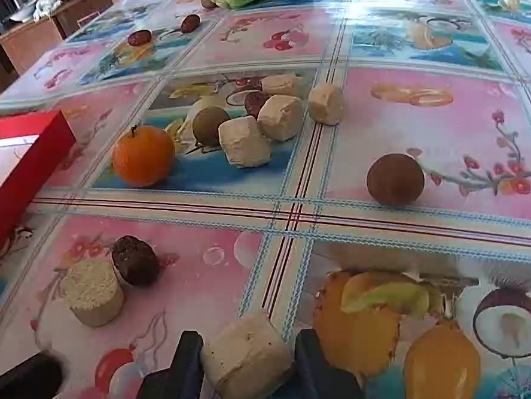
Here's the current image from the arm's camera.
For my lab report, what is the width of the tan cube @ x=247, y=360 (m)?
0.025
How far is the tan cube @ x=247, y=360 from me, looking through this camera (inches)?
4.1
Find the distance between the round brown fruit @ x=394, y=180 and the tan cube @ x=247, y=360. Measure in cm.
9.6
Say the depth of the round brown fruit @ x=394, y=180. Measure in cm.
14.5
